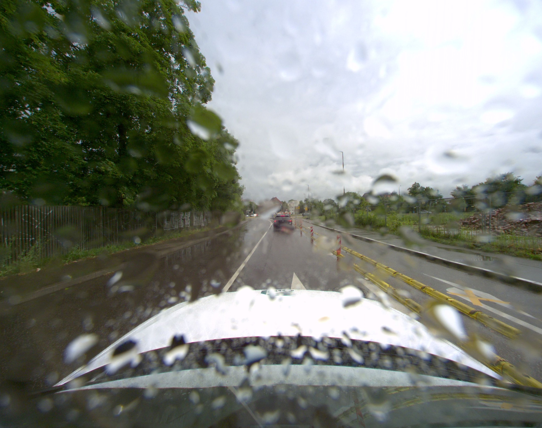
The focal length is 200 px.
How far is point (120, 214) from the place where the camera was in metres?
10.0

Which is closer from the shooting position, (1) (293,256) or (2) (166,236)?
(1) (293,256)

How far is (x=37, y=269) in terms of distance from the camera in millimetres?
5889

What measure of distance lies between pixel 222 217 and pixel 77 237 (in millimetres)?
23437

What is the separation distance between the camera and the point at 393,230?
13666mm

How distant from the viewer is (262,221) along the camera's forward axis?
1839 centimetres

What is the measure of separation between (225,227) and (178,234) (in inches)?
478

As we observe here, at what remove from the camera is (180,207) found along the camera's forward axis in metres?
16.8

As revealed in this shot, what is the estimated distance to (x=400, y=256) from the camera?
738cm

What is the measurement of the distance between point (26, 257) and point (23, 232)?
747 millimetres

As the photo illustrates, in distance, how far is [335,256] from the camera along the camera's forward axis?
750 cm

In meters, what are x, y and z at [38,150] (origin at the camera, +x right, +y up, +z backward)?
(-6.97, 1.80, -5.98)

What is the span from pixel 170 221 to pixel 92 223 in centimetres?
608

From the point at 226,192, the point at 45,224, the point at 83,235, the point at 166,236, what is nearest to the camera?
the point at 45,224

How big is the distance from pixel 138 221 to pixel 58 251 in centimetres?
423

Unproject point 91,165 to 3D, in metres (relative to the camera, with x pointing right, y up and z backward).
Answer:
(-7.53, 1.94, -8.35)

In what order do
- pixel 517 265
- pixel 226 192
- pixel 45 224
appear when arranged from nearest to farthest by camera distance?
pixel 517 265
pixel 45 224
pixel 226 192

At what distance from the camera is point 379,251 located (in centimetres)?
859

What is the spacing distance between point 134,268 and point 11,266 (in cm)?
277

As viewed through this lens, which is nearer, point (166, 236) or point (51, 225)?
point (51, 225)

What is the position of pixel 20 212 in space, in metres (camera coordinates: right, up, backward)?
(-7.73, 0.01, -6.16)

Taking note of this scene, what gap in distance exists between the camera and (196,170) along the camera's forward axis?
10.9m

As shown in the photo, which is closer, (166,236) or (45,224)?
(45,224)
